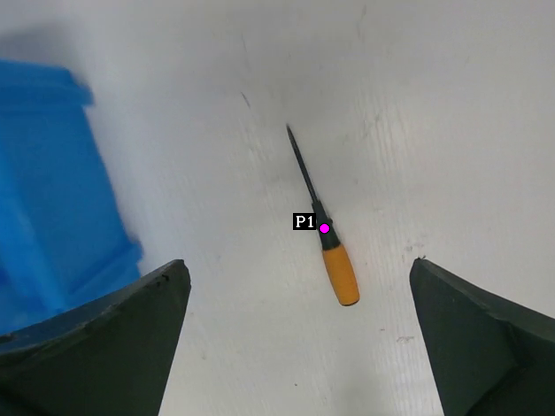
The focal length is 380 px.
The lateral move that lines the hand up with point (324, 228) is 19 millimetres right.
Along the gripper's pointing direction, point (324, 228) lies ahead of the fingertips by 121 millimetres.
